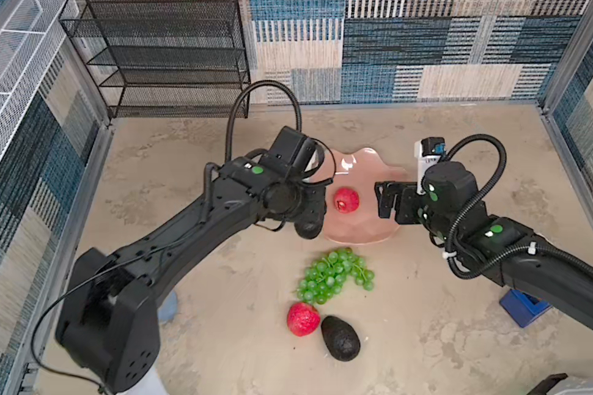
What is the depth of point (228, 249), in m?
0.984
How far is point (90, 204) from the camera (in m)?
1.068
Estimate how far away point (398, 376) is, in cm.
81.9
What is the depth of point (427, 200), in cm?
73.6
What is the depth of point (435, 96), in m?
1.266
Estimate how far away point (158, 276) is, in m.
0.474
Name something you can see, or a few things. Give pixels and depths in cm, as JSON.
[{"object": "black wire shelf rack", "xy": [150, 54], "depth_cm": 114.1}, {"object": "green fake grape bunch", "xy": [326, 275], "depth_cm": 89.0}]
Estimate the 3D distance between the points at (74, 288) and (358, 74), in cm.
88.9
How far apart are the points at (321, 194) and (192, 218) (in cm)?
29.1
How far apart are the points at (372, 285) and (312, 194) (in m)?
0.267
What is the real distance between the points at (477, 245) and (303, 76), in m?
0.709
